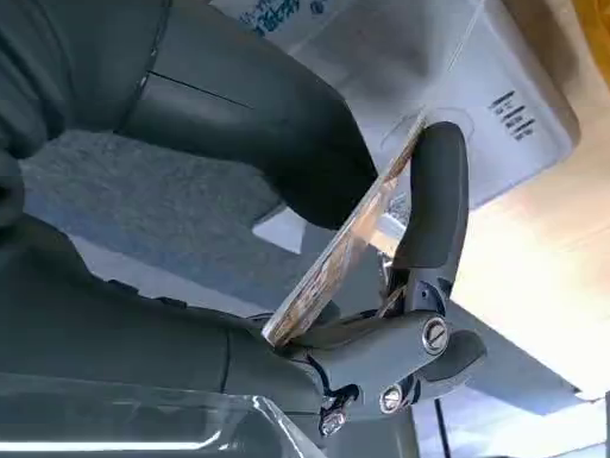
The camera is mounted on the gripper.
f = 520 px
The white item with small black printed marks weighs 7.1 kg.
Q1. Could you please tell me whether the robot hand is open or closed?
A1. Partly closed, pinching something.

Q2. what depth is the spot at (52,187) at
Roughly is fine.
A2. 134 centimetres.

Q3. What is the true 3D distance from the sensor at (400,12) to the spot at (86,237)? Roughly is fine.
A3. 149 centimetres.

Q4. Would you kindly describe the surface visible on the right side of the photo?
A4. It is a smooth, light tan surface that looks like a wooden tabletop.

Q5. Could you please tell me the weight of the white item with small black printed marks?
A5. The white item with small black printed marks weighs 7.1 kg.

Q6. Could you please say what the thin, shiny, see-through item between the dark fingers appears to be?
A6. It appears to be a piece of clear plastic film or packaging seen nearly edge-on.

